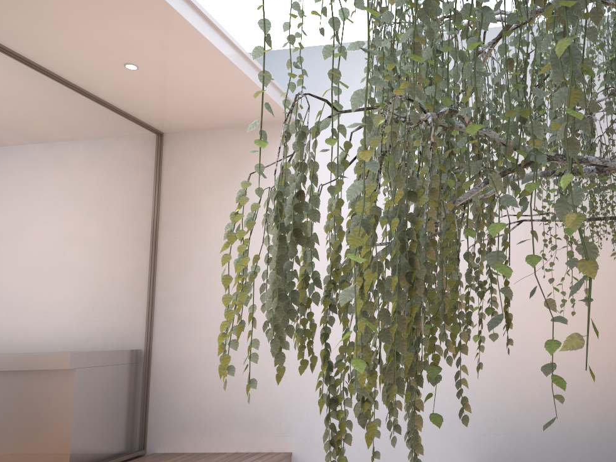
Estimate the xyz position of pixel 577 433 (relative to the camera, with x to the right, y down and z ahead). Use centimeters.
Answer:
(176, 134, 310)

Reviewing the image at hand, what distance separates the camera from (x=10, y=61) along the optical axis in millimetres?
3584

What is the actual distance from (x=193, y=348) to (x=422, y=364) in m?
3.54

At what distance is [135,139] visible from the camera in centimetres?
445

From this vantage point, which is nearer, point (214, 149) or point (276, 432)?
point (276, 432)

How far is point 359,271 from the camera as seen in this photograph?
812mm

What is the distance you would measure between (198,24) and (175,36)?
6.1 inches

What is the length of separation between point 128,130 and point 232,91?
94 centimetres

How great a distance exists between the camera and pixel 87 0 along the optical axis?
3019 mm

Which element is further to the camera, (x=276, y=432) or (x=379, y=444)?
(x=276, y=432)

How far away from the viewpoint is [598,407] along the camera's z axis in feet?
10.1

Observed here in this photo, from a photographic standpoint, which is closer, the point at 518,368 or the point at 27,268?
the point at 518,368

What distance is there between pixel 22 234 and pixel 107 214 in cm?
65

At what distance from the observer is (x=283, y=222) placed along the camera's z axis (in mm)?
938

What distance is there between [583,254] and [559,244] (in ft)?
9.93

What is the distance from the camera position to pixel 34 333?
3.55 m

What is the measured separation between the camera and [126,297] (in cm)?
423

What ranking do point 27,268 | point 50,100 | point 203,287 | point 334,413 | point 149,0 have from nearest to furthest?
point 334,413 < point 149,0 < point 27,268 < point 50,100 < point 203,287

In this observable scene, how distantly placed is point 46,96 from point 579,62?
3724 mm

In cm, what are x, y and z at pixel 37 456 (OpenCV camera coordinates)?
(-148, 131, 349)

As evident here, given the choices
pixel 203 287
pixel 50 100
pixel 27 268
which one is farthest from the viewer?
pixel 203 287

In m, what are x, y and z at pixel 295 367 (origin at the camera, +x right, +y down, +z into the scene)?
(-0.07, 0.99, 3.95)

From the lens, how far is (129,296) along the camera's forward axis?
4267mm
